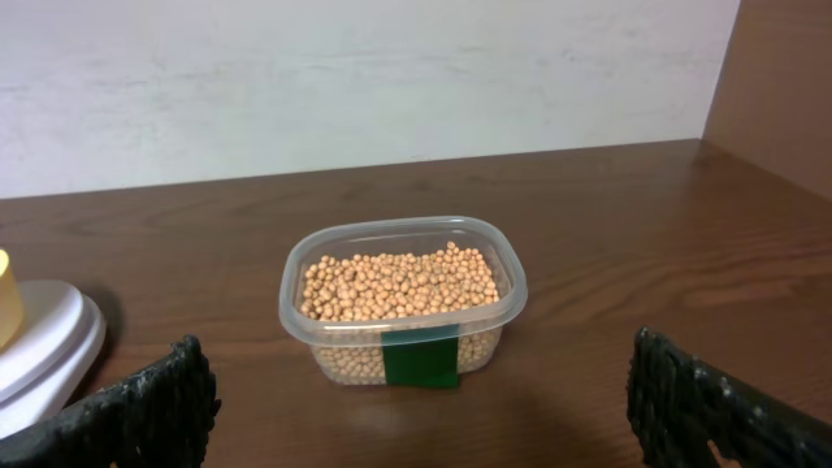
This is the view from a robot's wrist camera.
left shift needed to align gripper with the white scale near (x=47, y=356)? Yes.
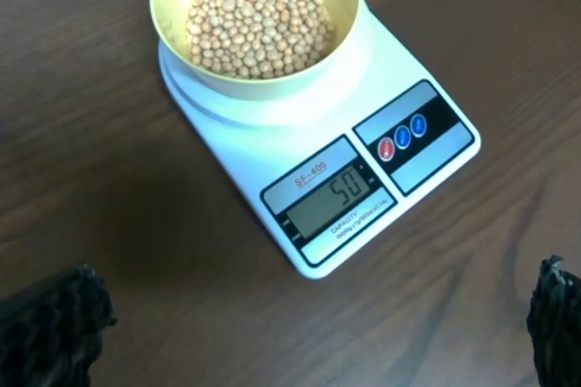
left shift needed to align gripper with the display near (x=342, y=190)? No.
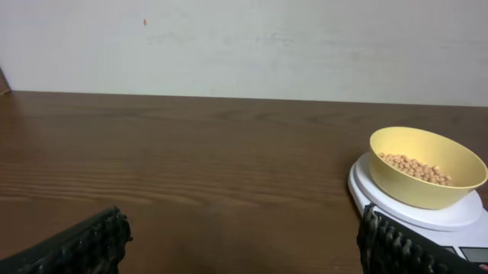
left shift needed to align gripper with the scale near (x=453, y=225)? No.
